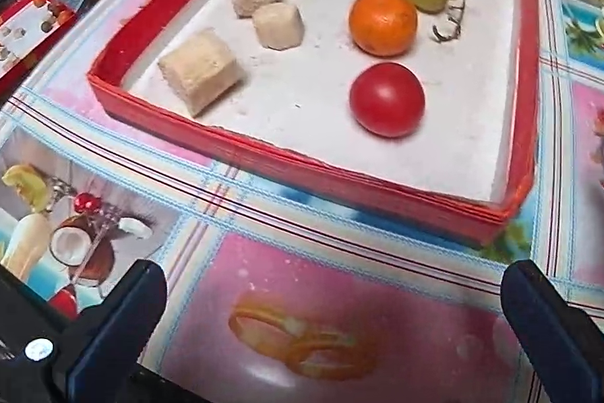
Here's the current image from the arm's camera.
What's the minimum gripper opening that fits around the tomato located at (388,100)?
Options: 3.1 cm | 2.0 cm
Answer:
3.1 cm
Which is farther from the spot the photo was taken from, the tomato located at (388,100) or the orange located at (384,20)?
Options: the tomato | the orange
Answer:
the orange
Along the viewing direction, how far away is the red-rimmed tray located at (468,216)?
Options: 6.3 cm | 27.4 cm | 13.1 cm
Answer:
13.1 cm
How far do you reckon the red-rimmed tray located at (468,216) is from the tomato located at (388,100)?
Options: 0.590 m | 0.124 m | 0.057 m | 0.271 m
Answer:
0.057 m
